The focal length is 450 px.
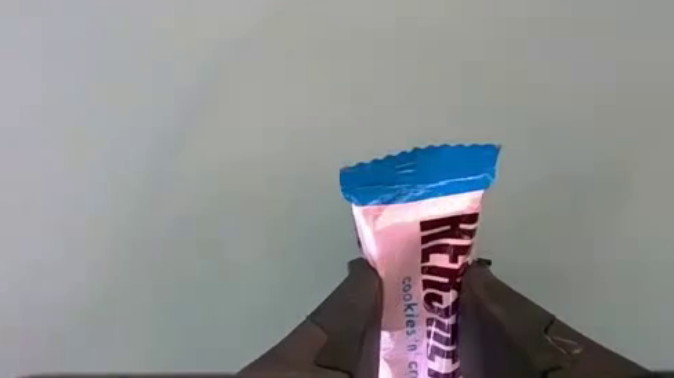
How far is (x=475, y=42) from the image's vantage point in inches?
5.72

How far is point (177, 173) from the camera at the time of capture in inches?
5.26

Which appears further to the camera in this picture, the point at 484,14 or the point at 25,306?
the point at 484,14

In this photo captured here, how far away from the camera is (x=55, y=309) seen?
0.415 feet

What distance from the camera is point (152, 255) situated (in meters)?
0.130

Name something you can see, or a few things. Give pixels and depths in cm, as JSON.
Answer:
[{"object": "slim blue-and-white candy bar", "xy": [423, 232], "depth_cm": 9.1}]

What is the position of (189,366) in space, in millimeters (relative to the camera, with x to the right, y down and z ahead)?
(-41, 49, 126)

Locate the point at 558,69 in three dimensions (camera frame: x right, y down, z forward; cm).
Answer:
(7.5, -4.0, 14.6)

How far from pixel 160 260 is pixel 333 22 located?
0.088 meters

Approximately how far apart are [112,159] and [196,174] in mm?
24

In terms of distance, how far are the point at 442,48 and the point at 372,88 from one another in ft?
0.090

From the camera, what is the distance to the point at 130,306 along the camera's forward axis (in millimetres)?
128

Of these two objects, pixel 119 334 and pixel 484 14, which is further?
pixel 484 14

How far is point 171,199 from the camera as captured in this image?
13.2cm

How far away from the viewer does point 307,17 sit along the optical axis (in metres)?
0.143

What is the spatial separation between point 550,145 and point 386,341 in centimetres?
8.7

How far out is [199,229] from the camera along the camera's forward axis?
13.2cm
